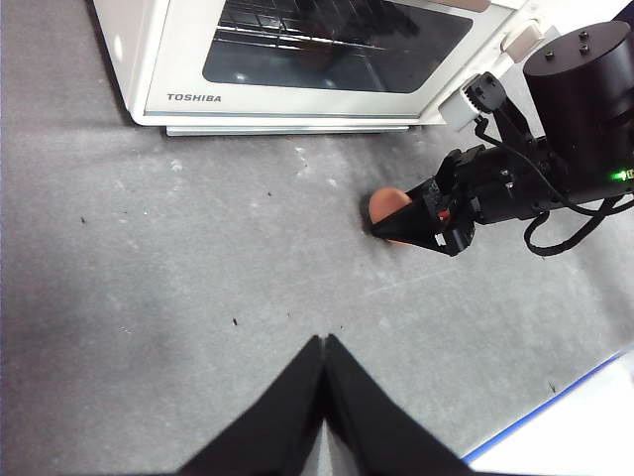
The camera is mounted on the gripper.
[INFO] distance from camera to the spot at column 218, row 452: 7.2 cm
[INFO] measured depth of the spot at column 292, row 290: 35.8 cm
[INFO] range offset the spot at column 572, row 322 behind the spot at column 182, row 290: 19.0 cm
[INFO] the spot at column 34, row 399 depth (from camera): 24.7 cm
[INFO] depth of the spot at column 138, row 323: 29.1 cm
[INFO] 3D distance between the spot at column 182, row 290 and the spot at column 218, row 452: 25.8 cm
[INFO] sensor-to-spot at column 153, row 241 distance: 32.3 cm
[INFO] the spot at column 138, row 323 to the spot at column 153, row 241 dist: 6.2 cm
